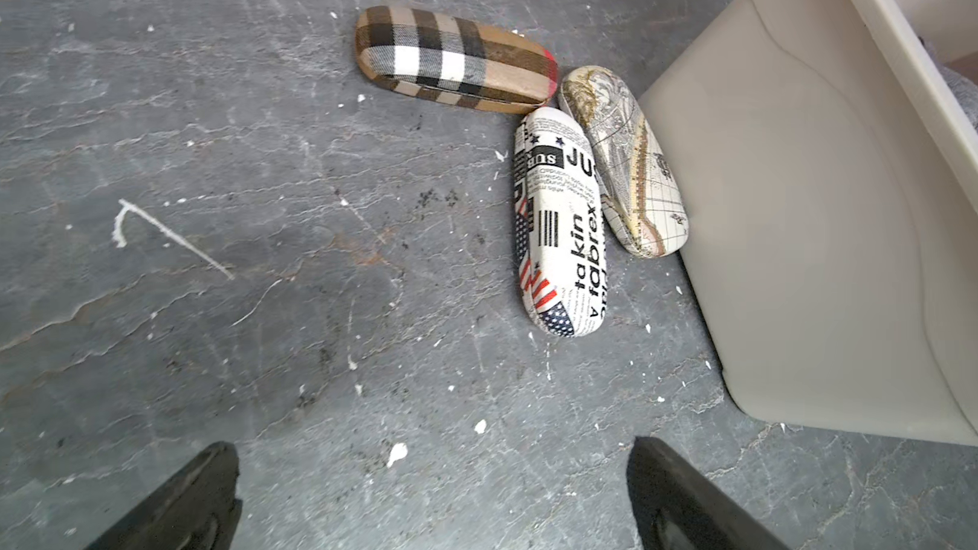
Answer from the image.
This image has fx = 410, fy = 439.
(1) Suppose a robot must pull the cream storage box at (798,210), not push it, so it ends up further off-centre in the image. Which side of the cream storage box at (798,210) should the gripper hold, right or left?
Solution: Right
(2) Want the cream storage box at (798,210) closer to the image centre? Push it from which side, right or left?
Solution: Right
